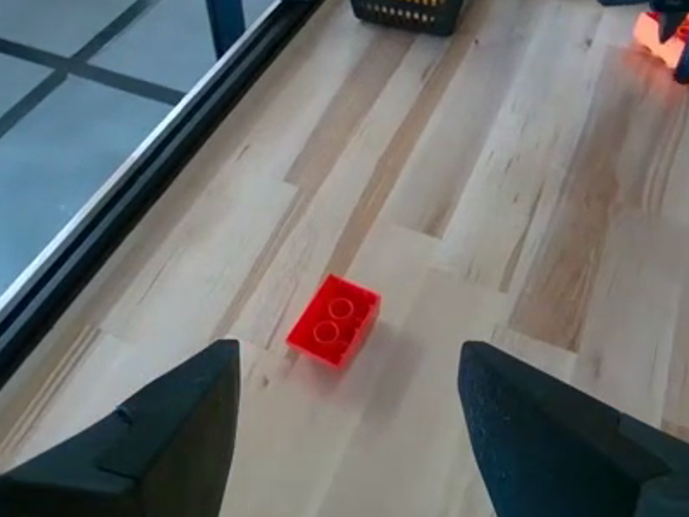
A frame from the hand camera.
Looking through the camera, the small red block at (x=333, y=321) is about two hundred ninety-two millimetres away.
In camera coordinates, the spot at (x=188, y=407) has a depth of seventy-three millimetres.
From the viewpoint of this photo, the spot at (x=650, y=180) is three hundred seventy-six millimetres away.
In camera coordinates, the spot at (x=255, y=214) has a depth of three hundred sixty-two millimetres.
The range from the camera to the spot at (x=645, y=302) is three hundred twenty-one millimetres.
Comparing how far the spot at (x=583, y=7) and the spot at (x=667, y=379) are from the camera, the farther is the spot at (x=583, y=7).
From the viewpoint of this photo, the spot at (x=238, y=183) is three hundred seventy-nine millimetres away.
